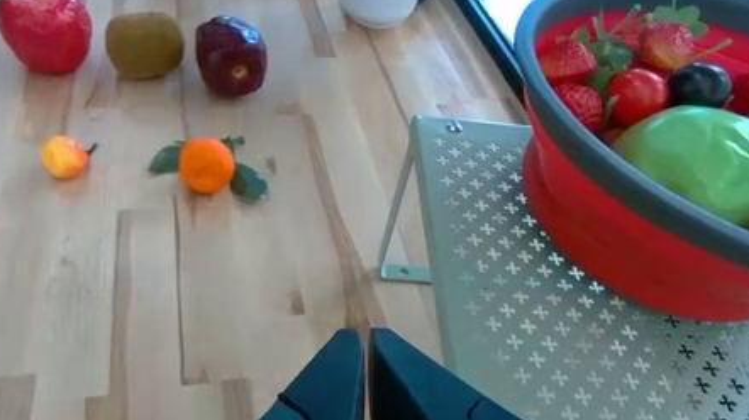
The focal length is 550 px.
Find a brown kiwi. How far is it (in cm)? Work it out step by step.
Pixel: (144, 39)
Edge pixels: (105, 45), (183, 45)
Size in the image = 183 - 105 = 78 px
Physical size ≈ 6.8 cm
Depth = focal length · physical size / size in the image = 550 · 6.8 / 78 = 47.9 cm
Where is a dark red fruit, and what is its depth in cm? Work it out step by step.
Pixel: (231, 48)
Edge pixels: (223, 15), (239, 95)
Size in the image = √((239 - 223)² + (95 - 15)²) = 82 px
Physical size ≈ 7.2 cm
Depth = focal length · physical size / size in the image = 550 · 7.2 / 82 = 48.3 cm
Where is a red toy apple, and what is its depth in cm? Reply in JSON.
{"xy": [43, 16], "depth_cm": 47.5}
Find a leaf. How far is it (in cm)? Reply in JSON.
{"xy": [249, 183], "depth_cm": 45.2}
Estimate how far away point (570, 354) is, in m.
0.231
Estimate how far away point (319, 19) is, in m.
0.635
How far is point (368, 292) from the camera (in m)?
0.407
